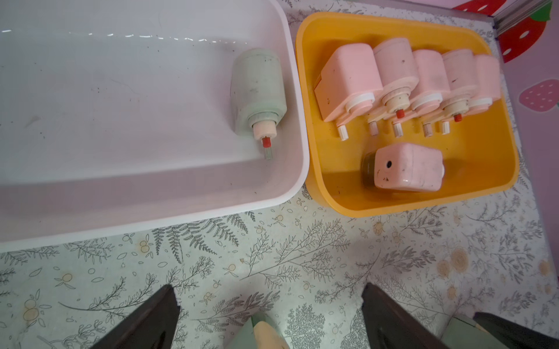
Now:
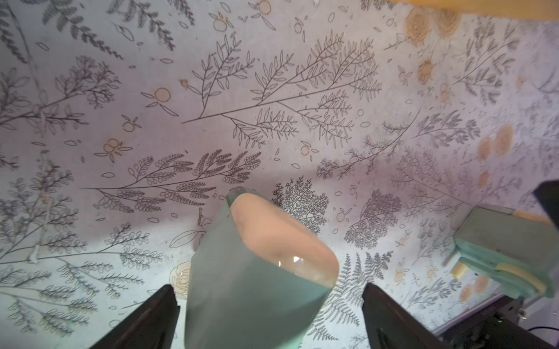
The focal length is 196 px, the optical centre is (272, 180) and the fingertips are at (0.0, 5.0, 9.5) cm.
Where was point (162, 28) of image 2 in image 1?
[234, 238]
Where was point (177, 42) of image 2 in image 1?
[240, 242]
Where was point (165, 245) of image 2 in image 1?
out of view
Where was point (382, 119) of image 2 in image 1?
[354, 260]
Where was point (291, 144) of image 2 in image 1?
[297, 283]
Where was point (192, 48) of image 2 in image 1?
[246, 243]
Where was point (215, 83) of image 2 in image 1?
[256, 257]
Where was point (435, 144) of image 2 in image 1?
[398, 271]
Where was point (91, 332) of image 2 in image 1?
out of view
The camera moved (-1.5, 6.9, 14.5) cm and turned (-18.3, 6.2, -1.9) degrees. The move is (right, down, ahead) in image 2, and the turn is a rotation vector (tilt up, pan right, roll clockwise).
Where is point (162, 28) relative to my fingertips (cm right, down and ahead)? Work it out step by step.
Match in image 1: (234, 238)
Lens distortion: small, but non-square pixels can throw off triangulation
Depth by eye ≈ 11.6 cm
Right of the camera ≈ -6.6 cm
Down from the camera ≈ -8.5 cm
Offset = (right, down, depth) - fingertips = (-6.6, -8.5, 11.6) - (0.0, 5.0, 9.5) = (-6.6, -13.5, 2.1) cm
Between the fingers? no
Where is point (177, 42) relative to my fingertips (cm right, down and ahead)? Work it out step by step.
Match in image 1: (240, 242)
Lens distortion: small, but non-square pixels can throw off triangulation
Depth by eye ≈ 11.9 cm
Right of the camera ≈ -5.8 cm
Down from the camera ≈ -7.9 cm
Offset = (right, down, depth) - fingertips = (-5.8, -7.9, 11.9) - (0.0, 5.0, 9.5) = (-5.8, -12.9, 2.4) cm
Between the fingers? no
